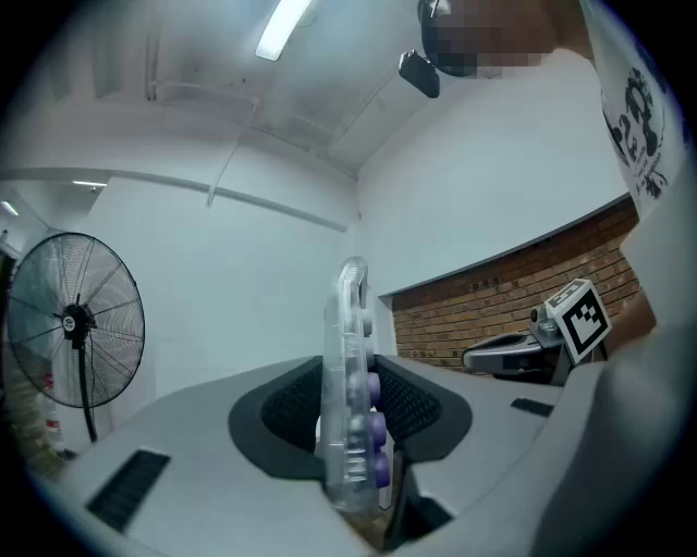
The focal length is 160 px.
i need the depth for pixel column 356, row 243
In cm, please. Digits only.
165.7
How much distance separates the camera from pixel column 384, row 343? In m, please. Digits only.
1.394
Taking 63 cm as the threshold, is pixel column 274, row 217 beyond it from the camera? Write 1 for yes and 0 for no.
1
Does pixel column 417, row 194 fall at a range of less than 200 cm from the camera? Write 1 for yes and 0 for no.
1
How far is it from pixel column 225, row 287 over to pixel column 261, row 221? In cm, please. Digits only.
61.0
